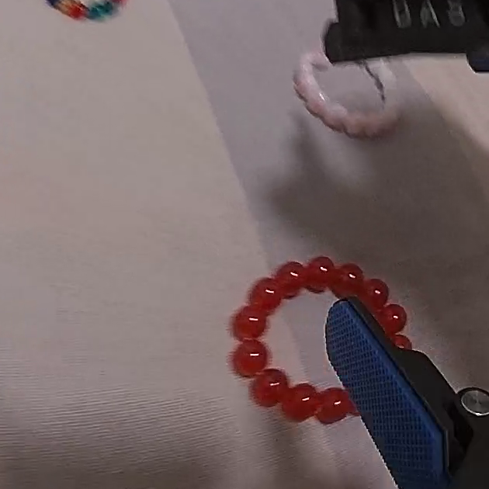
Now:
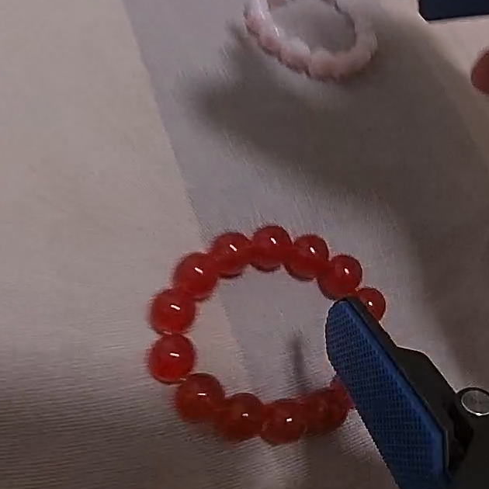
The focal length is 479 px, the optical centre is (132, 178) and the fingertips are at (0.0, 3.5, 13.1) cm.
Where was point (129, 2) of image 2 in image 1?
[200, 67]
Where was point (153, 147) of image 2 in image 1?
[228, 192]
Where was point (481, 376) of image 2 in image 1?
[483, 378]
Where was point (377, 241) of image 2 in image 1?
[401, 268]
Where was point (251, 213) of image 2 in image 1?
[303, 246]
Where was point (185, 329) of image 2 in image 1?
[260, 335]
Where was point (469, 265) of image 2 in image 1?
[476, 288]
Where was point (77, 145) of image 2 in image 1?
[169, 191]
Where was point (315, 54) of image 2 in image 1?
[352, 116]
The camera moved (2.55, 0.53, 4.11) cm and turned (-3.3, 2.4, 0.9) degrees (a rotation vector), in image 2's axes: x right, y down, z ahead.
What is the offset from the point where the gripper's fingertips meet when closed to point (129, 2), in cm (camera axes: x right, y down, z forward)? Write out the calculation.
Match in image 1: (200, 67)
Lens distortion: small
Without the rotation = (200, 67) rotated by (3.3, -2.4, -0.9) degrees = (179, 37)
Disparity in x = 179 - 129 = 50 px
Pixels from centre = 179 - 132 = 47 px
Depth = (focal length * move right - pixels from centre * move ahead) / disparity = (479 * 2.55 - 47 * 4.11) / 50 = (1221.45 - 193.17) / 50 = 1028.28 / 50 = 20.6 cm
Right of the camera ~ -0.1 cm
Down from the camera ~ -7.9 cm
Offset = (right, down, depth) - fingertips = (-0.1, -7.9, 20.6) - (0.0, 3.5, 13.1) = (-0.1, -11.4, 7.5) cm
Between the fingers? no
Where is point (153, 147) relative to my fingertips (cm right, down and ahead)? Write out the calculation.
Match in image 1: (228, 192)
Lens distortion: small
Without the rotation = (228, 192) rotated by (3.3, -2.4, -0.9) degrees = (207, 163)
Disparity in x = 207 - 153 = 54 px
Pixels from centre = 207 - 132 = 75 px
Depth = (focal length * move right - pixels from centre * move ahead) / disparity = (479 * 2.55 - 75 * 4.11) / 54 = (1221.45 - 308.25) / 54 = 913.2 / 54 = 16.9 cm
Right of the camera = (x - centre x) * depth / focal length = (153 - 132) * 16.9 / 479 = 0.7 cm
Down from the camera = (y - centre y) * depth / focal length = (147 - 178) * 16.9 / 479 = -1.1 cm
Offset = (right, down, depth) - fingertips = (0.7, -1.1, 16.9) - (0.0, 3.5, 13.1) = (0.7, -4.6, 3.8) cm
Between the fingers? no
